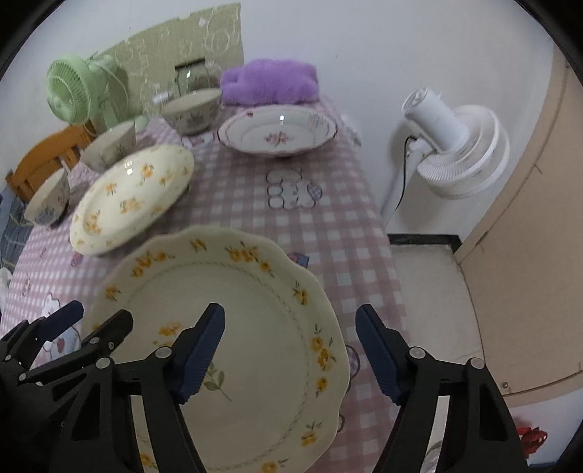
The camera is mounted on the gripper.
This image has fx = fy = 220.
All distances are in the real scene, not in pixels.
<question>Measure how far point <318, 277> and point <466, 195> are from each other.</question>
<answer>Roughly 0.438 metres.</answer>
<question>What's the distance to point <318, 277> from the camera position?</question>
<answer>Depth: 0.193 metres.</answer>
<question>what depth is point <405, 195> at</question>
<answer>Looks like 0.816 metres.</answer>
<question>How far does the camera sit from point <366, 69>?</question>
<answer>It's roughly 0.413 metres from the lens.</answer>
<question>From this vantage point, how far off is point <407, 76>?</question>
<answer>Estimated at 0.409 metres.</answer>
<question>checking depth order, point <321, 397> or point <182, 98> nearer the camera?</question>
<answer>That's point <321, 397>.</answer>
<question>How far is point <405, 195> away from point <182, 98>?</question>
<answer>approx 0.844 metres</answer>
